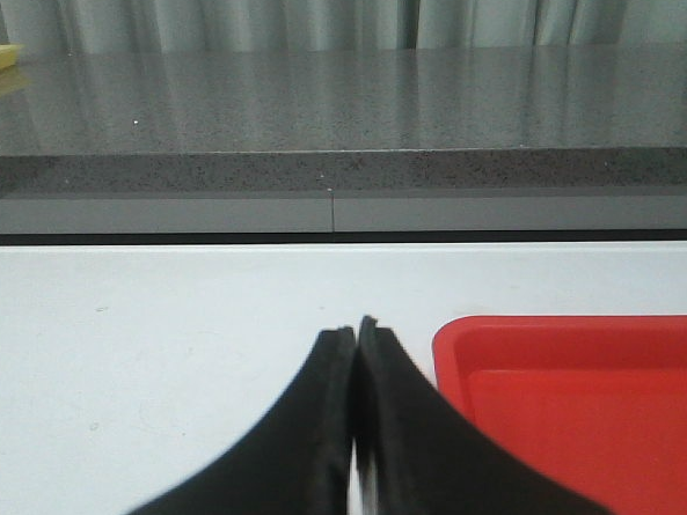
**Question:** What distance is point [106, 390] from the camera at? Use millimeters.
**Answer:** 391 millimeters

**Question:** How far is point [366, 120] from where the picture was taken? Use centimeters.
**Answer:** 61.2 centimeters

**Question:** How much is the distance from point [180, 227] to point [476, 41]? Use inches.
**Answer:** 30.7 inches

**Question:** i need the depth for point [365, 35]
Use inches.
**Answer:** 44.2 inches

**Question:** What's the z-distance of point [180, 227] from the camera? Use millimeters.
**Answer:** 582 millimeters

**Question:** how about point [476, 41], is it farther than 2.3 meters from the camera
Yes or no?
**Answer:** no

